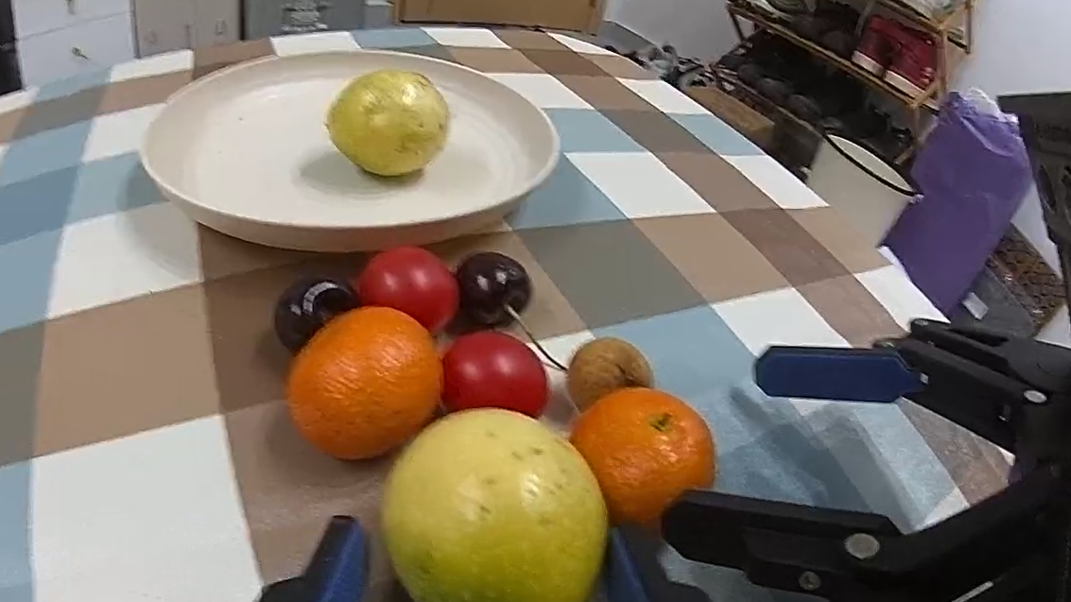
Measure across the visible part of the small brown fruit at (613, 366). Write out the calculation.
Physical size ≈ 2.6 cm
Edges: (567, 384), (644, 354)
Size in pixels = sqrt((644 - 567)^2 + (384 - 354)^2) = 83 px
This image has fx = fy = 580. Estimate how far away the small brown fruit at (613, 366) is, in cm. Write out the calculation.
Distance from the camera = focal length * physical size / size in pixels = 580 * 2.6 / 83 = 18.2 cm
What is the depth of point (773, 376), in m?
0.19
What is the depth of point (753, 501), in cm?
12.0
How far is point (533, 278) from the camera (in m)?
0.23
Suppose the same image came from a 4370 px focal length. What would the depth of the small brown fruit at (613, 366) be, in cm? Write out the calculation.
Distance from the camera = focal length * physical size / size in pixels = 4370 * 2.6 / 83 = 136.9 cm
